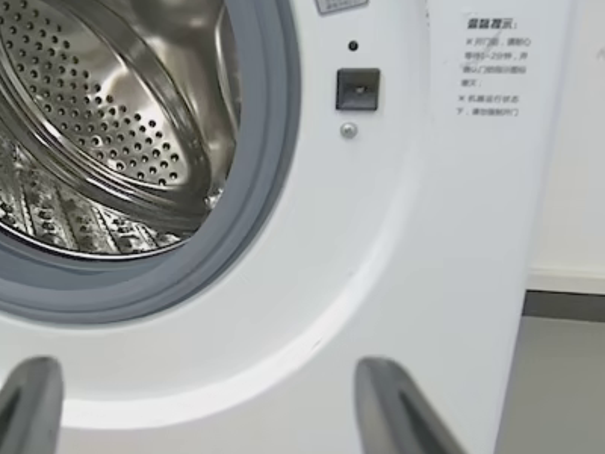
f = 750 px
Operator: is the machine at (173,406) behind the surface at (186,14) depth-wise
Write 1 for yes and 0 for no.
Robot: 0
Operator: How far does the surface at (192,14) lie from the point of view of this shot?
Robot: 79.2 centimetres
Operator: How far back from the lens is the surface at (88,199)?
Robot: 86.4 centimetres
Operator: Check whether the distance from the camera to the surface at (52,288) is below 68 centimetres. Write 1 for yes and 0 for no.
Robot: 1
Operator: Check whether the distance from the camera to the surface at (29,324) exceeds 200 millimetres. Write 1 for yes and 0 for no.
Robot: 1
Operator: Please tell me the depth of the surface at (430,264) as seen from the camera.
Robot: 42.9 centimetres
